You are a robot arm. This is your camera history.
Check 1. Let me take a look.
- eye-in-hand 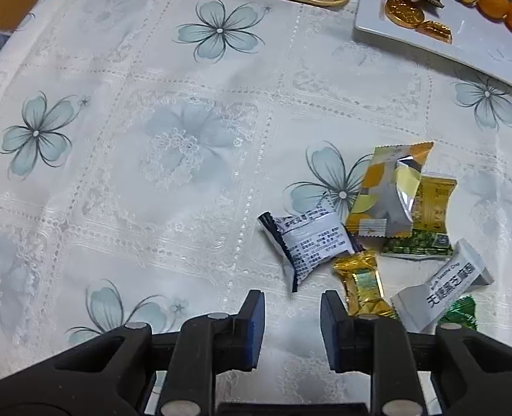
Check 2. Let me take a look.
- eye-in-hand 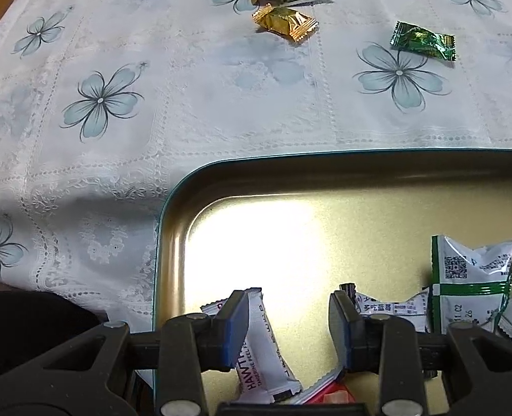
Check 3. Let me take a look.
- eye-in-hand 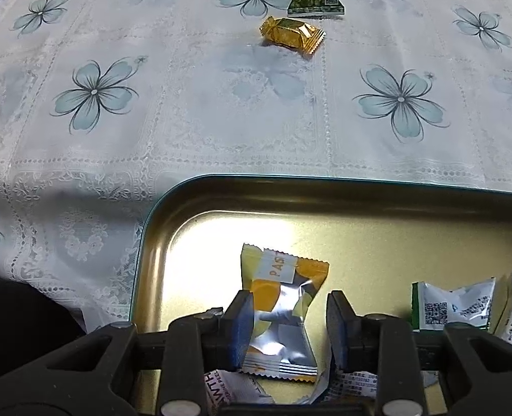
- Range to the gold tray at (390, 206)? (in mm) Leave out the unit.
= 226
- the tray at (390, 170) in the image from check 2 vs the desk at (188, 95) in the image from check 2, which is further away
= desk
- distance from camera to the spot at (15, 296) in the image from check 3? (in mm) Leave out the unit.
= 229
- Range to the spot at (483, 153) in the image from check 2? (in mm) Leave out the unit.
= 205
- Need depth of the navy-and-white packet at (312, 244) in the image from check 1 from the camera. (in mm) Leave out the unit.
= 222
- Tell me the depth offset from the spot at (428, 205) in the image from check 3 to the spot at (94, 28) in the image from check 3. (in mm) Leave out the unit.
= 96
